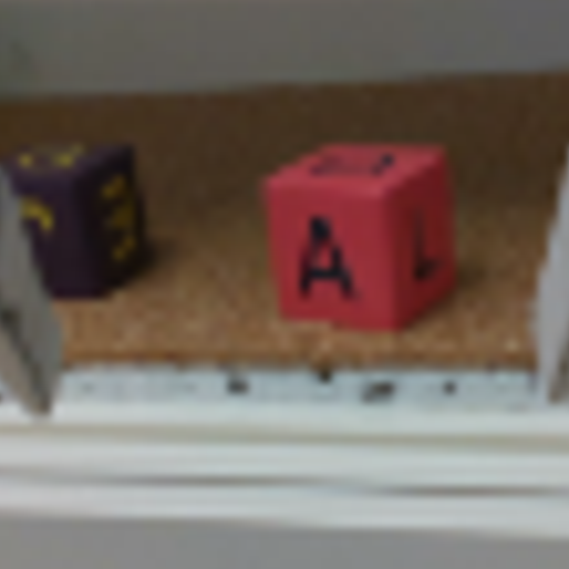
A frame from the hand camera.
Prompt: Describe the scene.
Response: Two lettered blocks, one red and one dark purple, sit on a brown, cork-like surface. A white ledge runs along the front, and pale gripper fingers show at the left and right edges. The picture is quite blurry.

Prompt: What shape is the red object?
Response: The red object is a cube.

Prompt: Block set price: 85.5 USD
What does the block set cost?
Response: 85.5 USD

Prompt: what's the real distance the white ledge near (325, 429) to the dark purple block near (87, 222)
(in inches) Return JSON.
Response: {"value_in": 3.7}

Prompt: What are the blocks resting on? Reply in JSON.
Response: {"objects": "blocks", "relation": "on", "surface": "brown speckled surface"}

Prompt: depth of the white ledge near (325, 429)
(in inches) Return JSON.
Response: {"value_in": 9.6}

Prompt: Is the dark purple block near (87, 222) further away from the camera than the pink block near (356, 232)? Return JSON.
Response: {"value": true}

